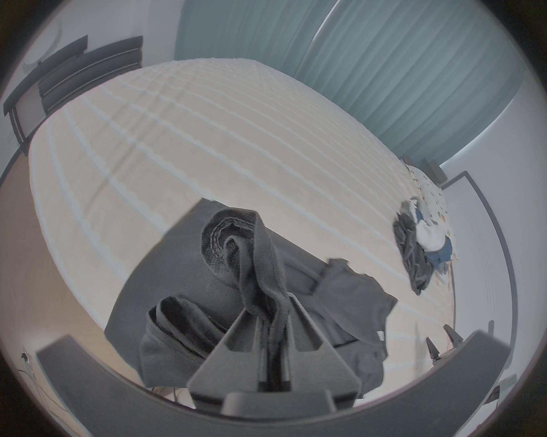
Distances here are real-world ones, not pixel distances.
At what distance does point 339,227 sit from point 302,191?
0.104 metres

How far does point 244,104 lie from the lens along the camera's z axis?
368 mm

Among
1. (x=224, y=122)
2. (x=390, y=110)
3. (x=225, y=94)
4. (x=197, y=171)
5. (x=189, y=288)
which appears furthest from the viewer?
(x=390, y=110)

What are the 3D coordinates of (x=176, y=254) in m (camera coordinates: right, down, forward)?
(-0.108, 0.041, 0.146)

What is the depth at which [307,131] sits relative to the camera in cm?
42.2

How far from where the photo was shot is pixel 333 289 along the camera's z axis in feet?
0.677

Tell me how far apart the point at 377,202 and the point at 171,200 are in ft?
1.705

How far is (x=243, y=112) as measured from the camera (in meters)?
0.344

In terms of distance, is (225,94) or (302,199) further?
(225,94)

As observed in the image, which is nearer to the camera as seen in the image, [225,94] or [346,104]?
[225,94]

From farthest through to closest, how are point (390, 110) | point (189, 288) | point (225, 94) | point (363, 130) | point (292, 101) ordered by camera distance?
point (390, 110) → point (363, 130) → point (292, 101) → point (225, 94) → point (189, 288)

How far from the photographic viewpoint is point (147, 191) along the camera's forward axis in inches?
6.77

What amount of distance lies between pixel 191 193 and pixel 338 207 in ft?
0.939

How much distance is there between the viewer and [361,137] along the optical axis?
26.45 inches

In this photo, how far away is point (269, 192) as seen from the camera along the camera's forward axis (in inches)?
9.99

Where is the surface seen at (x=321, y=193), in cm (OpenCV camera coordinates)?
(10.5, -5.4, 30.8)

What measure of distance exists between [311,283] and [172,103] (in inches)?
19.70

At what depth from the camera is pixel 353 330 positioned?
0.186m

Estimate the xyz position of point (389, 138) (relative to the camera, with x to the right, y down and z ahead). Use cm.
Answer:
(112.8, -77.5, 108.8)

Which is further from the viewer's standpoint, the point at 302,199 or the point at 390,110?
the point at 390,110

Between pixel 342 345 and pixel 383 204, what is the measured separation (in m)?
0.433

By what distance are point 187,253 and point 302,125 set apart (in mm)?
482

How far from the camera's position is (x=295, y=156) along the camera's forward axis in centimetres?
33.1
